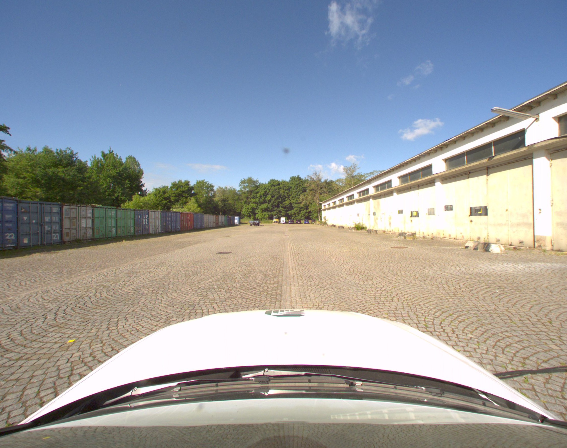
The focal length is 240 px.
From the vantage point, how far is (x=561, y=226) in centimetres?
862

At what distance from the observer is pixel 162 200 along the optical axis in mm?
73842

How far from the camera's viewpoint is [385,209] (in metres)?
23.7

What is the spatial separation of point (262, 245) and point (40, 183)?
4061 cm

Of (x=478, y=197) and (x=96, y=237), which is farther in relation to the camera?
(x=96, y=237)

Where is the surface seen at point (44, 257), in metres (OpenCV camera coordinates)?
(-9.93, 1.38, 9.93)

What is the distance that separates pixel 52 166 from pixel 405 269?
1948 inches

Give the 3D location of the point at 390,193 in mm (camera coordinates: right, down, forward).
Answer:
(9941, -2785, 22372)

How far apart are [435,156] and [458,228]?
4819mm

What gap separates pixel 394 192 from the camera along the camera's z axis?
2120 cm

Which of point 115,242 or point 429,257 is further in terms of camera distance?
point 115,242

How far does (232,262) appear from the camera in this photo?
8.57 metres

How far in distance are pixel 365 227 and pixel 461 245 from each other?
16.0 meters

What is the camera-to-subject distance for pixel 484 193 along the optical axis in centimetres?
1186

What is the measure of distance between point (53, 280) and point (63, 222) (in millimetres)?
11362

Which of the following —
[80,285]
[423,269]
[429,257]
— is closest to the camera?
[80,285]

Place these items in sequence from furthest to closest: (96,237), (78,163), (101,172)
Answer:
1. (101,172)
2. (78,163)
3. (96,237)

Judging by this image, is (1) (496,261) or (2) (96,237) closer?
(1) (496,261)

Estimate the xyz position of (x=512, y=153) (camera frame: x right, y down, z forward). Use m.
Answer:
(9.37, -2.84, 9.89)

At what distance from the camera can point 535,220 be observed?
9.34 meters

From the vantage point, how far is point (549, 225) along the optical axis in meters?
9.00

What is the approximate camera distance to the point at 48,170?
34.0 m

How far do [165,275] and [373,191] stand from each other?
2449 cm
